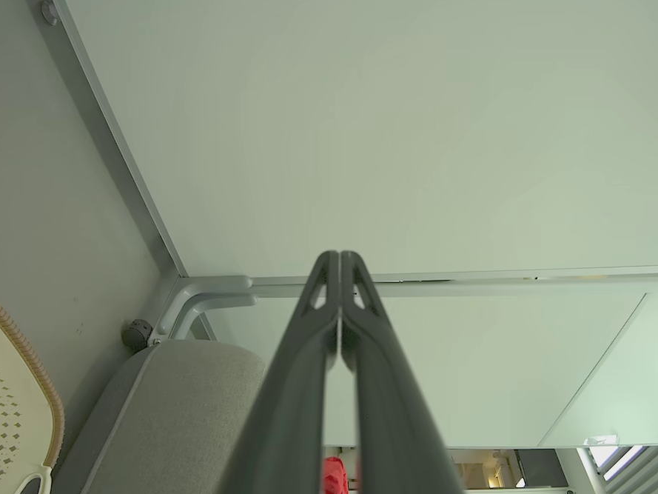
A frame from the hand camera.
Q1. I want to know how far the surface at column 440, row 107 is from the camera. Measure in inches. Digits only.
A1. 23.8

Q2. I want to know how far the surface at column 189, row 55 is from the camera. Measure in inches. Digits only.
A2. 22.4

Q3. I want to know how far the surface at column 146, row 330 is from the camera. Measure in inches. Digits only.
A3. 30.5

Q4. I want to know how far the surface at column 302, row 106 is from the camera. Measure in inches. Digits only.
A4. 24.2

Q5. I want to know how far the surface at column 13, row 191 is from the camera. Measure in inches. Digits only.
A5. 20.6

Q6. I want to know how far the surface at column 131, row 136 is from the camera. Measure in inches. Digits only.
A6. 26.2

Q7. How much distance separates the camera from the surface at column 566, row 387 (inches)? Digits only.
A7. 45.3

